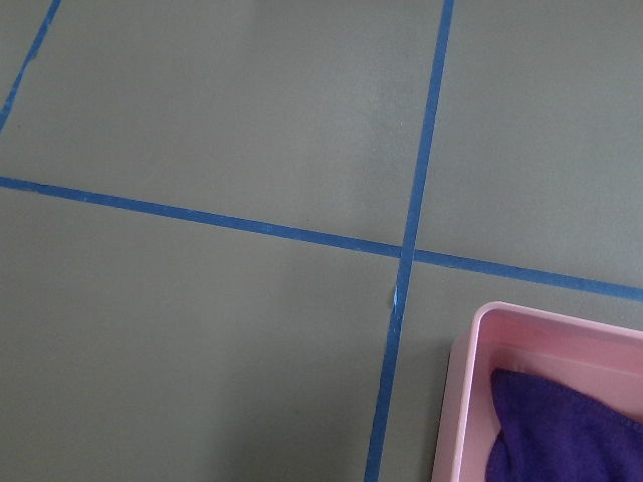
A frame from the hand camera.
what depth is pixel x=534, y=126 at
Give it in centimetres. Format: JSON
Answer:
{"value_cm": 41.5}
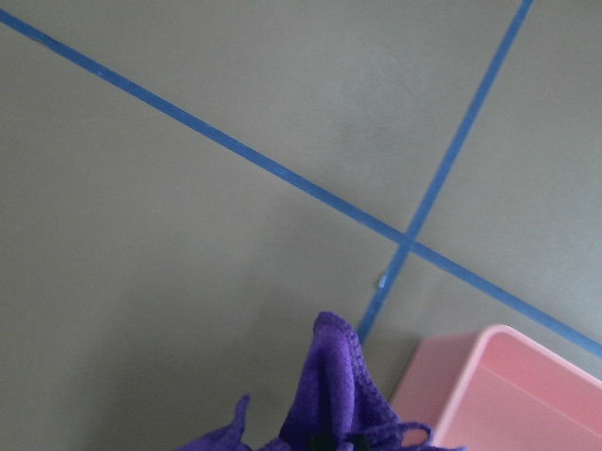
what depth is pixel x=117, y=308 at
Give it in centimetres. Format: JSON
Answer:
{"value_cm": 32.3}
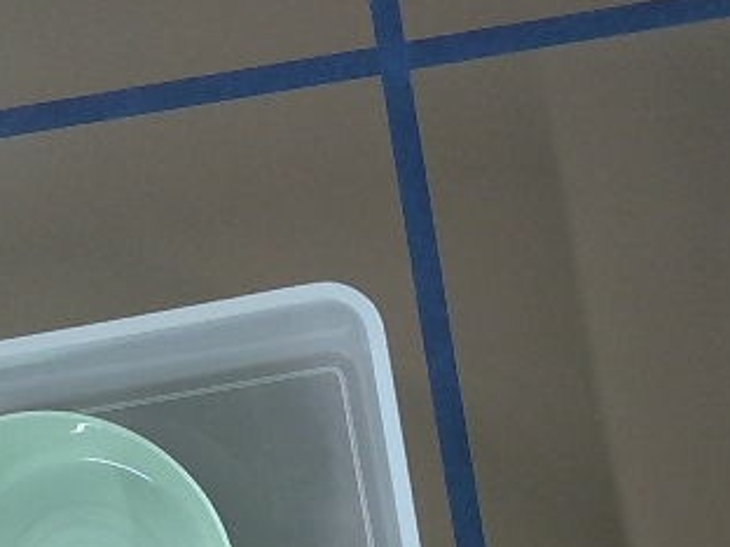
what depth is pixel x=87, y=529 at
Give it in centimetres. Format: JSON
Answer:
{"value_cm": 35.7}
